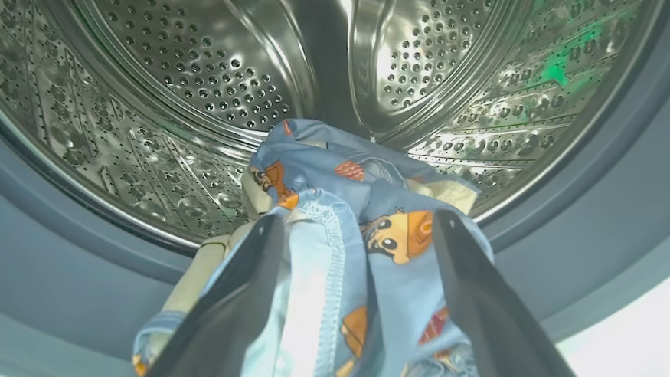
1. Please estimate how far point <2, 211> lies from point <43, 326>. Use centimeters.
About 4.3 cm.
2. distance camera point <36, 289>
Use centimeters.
About 13.7 cm.
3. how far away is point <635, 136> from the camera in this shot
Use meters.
About 0.159 m.
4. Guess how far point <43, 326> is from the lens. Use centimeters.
About 13.3 cm.
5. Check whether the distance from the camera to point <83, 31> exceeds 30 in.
No.
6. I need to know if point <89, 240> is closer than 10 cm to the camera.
No.
